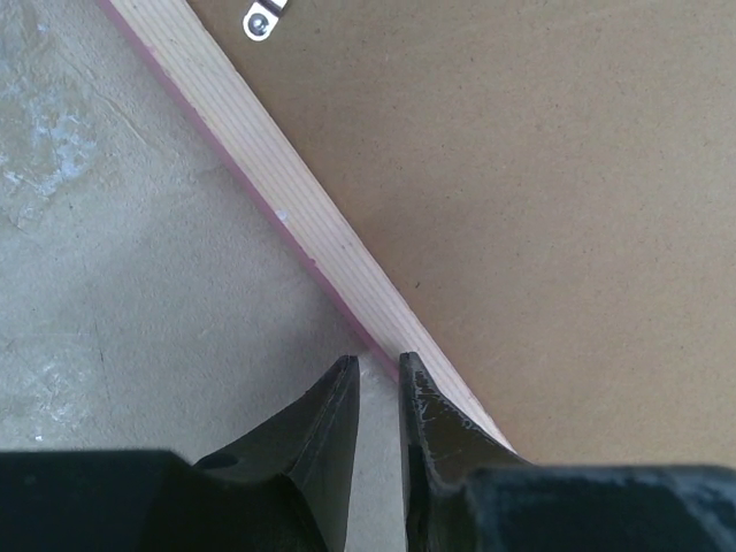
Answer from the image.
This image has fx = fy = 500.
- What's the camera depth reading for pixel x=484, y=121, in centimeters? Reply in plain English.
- Looking through the camera, pixel x=484, y=121 is about 16.3 centimeters away.
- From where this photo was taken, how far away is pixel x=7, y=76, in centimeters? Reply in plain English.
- From the look of it, pixel x=7, y=76 is 13.1 centimeters from the camera.
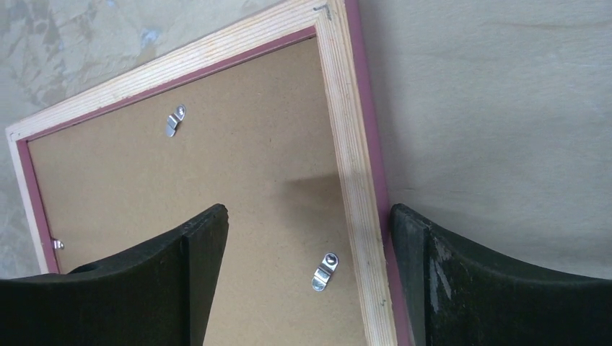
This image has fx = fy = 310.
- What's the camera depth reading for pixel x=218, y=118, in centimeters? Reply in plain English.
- Looking through the camera, pixel x=218, y=118 is about 18.9 centimeters away.
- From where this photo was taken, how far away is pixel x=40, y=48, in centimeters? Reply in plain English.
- From the look of it, pixel x=40, y=48 is 27.5 centimeters from the camera.
